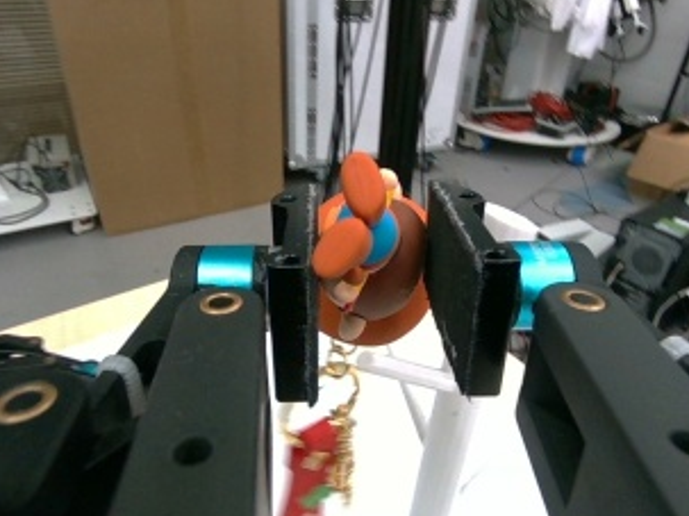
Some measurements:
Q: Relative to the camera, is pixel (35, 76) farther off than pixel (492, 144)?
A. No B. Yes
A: A
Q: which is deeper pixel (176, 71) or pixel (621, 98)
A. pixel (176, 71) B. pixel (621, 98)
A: B
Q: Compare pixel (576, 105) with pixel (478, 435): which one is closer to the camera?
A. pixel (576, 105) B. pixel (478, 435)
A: B
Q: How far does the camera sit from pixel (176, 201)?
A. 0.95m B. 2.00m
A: B
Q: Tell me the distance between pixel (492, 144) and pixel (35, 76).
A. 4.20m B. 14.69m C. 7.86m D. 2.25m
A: D
